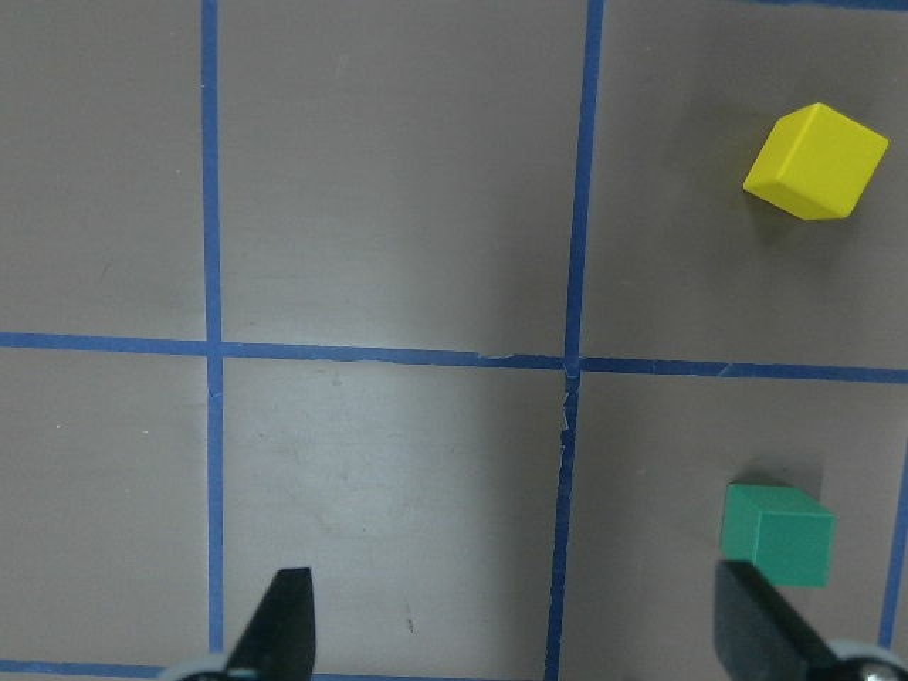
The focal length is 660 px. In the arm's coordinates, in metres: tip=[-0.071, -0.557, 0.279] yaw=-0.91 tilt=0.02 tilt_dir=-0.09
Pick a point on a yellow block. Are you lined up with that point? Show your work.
Yellow block: pixel (817, 159)
Where the gripper would land: (472, 386)
Gap right in the image ≈ 0.201 m
Gap up in the image ≈ 0.138 m
Image right, in the arm's axes = (cos(yaw), sin(yaw)) = (cos(-0.91), sin(-0.91)) = (0.614, -0.790)
Image up, in the arm's axes = (-sin(yaw), cos(yaw)) = (0.790, 0.614)
Move = gap right × image right + gap up × image up = 0.201 × (0.614, -0.790) + 0.138 × (0.790, 0.614) = (0.232, -0.074) m
Goal = tip + move = (-0.071, -0.557) + (0.232, -0.074) = (0.161, -0.631) m
Length of the move = √(0.232² + (-0.074)²) = 0.244 m
Lined up (within 0.02 m)? 0.244 ≥ 0.02, so no
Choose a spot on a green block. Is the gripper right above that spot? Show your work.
Green block: pixel (776, 528)
Where the gripper would land: (472, 386)
Gap right in the image ≈ 0.188 m
Gap up in the image ≈ -0.086 m
Image right, in the arm's axes = (cos(yaw), sin(yaw)) = (cos(-0.91), sin(-0.91)) = (0.614, -0.790)
Image up, in the arm's axes = (-sin(yaw), cos(yaw)) = (0.790, 0.614)
Move = gap right × image right + gap up × image up = 0.188 × (0.614, -0.790) + (-0.086) × (0.790, 0.614) = (0.047, -0.201) m
Goal = tip + move = (-0.071, -0.557) + (0.047, -0.201) = (-0.024, -0.758) m
Length of the move = √(0.047² + (-0.201)²) = 0.206 m
Lined up (within 0.02 m)? 0.206 ≥ 0.02, so no
